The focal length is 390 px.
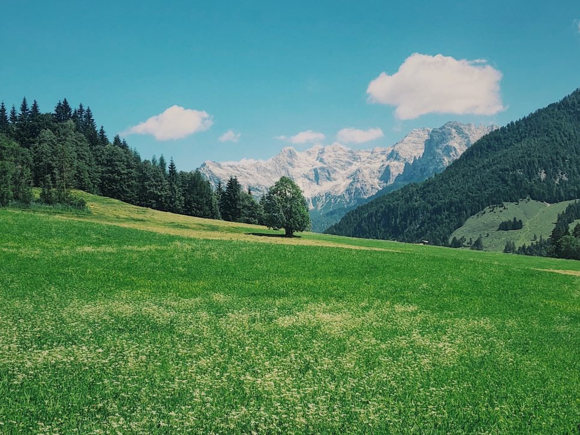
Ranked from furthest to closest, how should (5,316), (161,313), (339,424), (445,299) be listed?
(445,299)
(161,313)
(5,316)
(339,424)

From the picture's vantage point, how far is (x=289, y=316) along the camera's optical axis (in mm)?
22315

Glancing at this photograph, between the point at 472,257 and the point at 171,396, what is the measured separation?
76946 mm

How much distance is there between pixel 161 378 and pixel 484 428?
9.95m

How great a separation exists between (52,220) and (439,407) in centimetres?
5475

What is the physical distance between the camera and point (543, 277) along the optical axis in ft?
145

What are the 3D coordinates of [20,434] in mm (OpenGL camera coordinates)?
(-6198, -5003, -9232)

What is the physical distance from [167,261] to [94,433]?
29.6 m

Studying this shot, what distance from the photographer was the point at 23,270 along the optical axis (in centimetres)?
2846

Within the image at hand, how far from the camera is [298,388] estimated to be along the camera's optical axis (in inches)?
505

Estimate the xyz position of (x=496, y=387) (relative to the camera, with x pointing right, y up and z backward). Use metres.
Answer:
(7.38, -6.07, -13.87)

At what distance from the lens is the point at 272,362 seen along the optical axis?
14959 millimetres

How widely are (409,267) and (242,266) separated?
19.5 metres

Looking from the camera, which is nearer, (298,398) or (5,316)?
(298,398)

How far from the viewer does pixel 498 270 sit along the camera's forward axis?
47.6m

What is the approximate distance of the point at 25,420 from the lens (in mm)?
9872

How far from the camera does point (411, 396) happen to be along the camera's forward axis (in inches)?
503

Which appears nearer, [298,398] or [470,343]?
[298,398]

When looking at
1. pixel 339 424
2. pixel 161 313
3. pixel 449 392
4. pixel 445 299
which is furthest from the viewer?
pixel 445 299

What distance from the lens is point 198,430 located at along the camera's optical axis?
10035 millimetres

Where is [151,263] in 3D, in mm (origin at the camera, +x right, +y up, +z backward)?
(-12600, -4239, -36227)

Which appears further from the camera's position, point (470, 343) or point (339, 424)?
point (470, 343)

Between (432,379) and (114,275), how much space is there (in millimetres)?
24773
